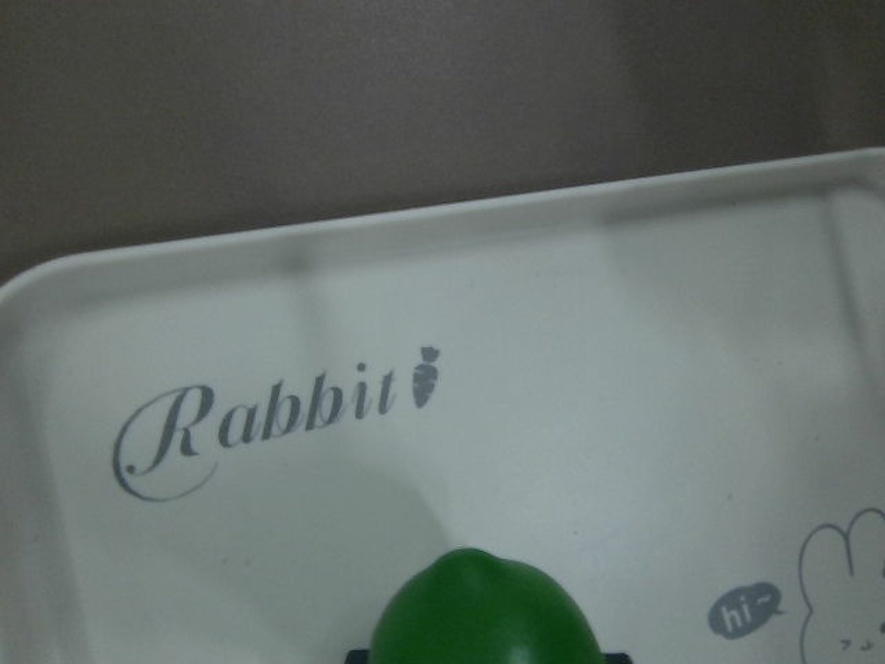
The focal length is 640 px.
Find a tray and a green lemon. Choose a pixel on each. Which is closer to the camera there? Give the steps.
Tray: pixel (613, 386), depth ≈ 19.8 cm
Green lemon: pixel (477, 607), depth ≈ 13.2 cm
Compare the depths: 13.2 < 19.8
Closer to the camera: green lemon
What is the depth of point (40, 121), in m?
0.159
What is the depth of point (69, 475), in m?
0.159
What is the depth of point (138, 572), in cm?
16.3
